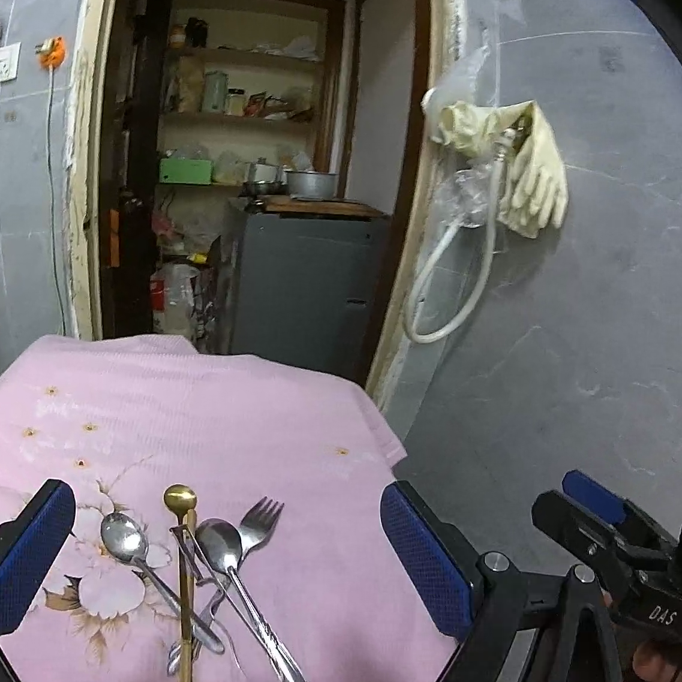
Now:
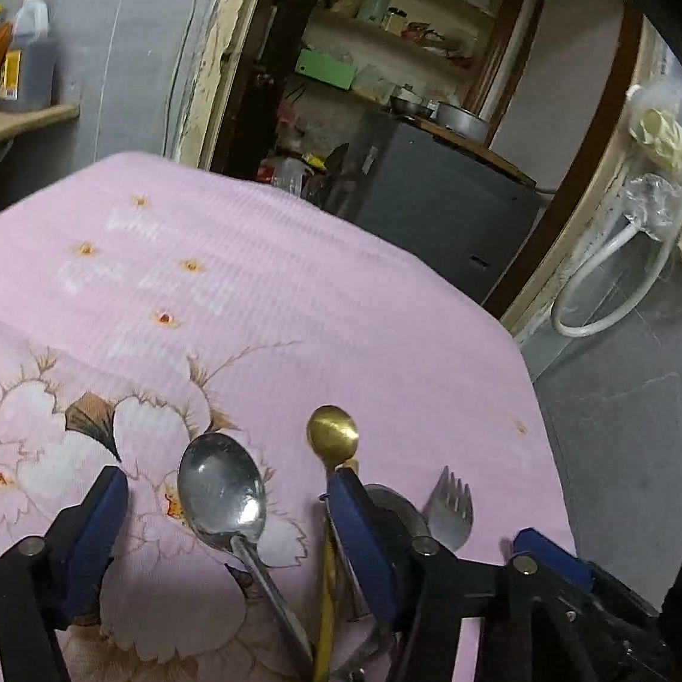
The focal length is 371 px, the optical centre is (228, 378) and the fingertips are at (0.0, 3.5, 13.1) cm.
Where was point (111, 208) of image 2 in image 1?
[36, 401]
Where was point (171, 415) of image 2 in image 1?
[94, 510]
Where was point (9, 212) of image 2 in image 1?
out of view
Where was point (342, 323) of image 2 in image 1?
[182, 433]
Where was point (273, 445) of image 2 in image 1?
[146, 512]
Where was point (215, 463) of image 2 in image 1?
[116, 526]
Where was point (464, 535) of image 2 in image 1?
[268, 532]
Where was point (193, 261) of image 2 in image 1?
[90, 424]
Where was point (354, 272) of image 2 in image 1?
[192, 393]
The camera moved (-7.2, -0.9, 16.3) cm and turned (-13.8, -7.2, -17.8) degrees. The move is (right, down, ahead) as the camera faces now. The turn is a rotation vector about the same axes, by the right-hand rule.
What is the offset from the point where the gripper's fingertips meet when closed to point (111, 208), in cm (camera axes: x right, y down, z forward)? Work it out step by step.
Match in image 1: (36, 401)
Lens distortion: too large to triangulate
Estimated depth ≈ 23.1 cm
Right of the camera ≈ -8.2 cm
Down from the camera ≈ -12.0 cm
Offset = (right, down, depth) − fingertips = (-8.2, -12.0, 23.1) − (0.0, 3.5, 13.1) = (-8.2, -15.5, 10.0) cm
Would closing now pinch that exact spot? no
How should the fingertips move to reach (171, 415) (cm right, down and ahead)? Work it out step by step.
Match in image 1: (94, 510)
Lens distortion: too large to triangulate
Estimated depth ≈ 15.7 cm
Right of the camera = (x − centre x) × depth / focal length = (171 − 228) × 15.7 / 371 = -2.4 cm
Down from the camera = (y − centre y) × depth / focal length = (415 − 378) × 15.7 / 371 = 1.6 cm
Offset = (right, down, depth) − fingertips = (-2.4, 1.6, 15.7) − (0.0, 3.5, 13.1) = (-2.4, -1.9, 2.6) cm
Would closing now pinch that exact spot? no
